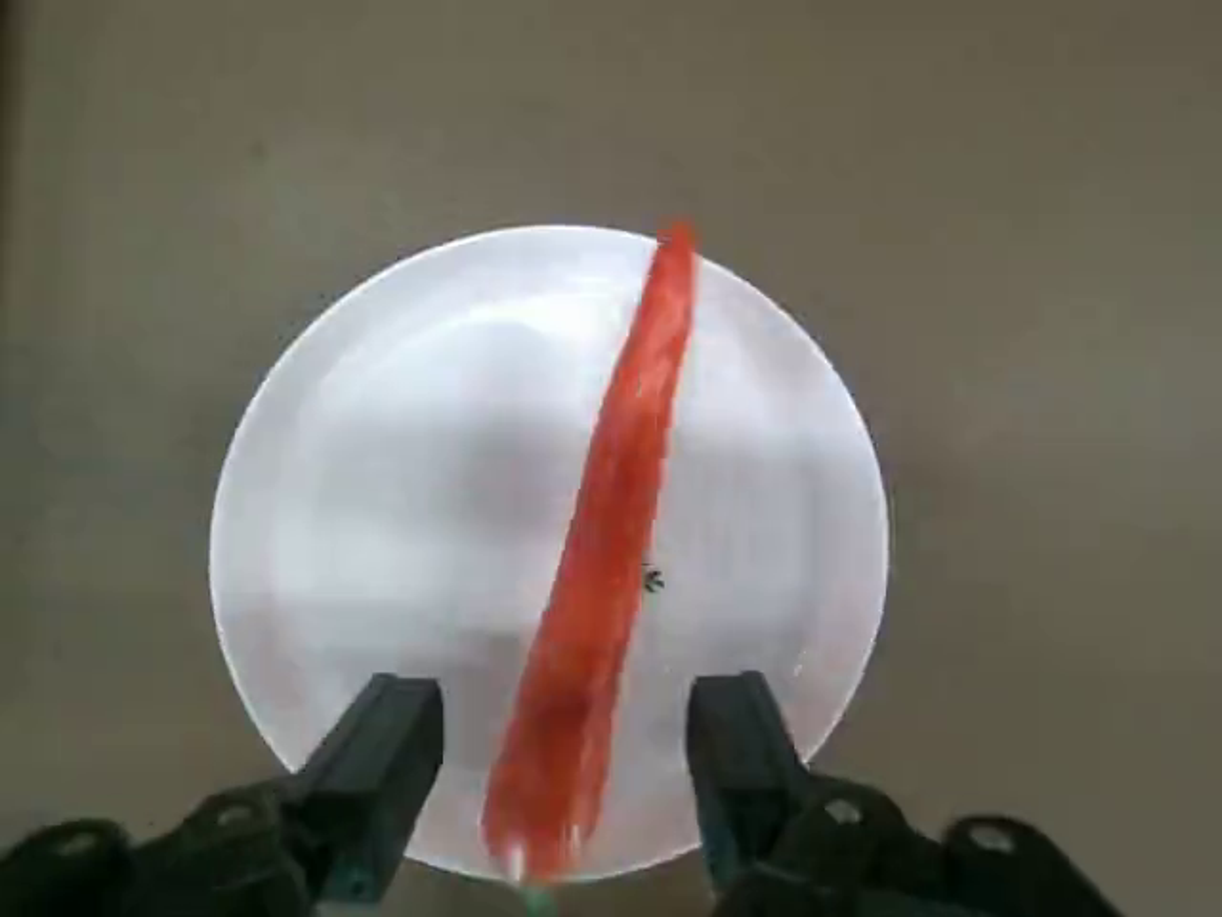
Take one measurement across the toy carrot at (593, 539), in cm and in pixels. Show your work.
Actual span ~ 15.9 cm
Edges: (529, 882), (639, 296)
Apparent span = sqrt((639 - 529)**2 + (882 - 296)**2) = 596 px
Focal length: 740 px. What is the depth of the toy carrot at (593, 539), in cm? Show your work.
Distance = focal length * actual span / apparent span = 740 * 15.9 / 596 = 19.7 cm
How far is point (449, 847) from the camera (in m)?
0.211
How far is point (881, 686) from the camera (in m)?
0.235
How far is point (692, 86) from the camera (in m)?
0.206
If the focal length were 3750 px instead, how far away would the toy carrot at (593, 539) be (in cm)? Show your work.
Distance = focal length * actual span / apparent span = 3750 * 15.9 / 596 = 100.0 cm
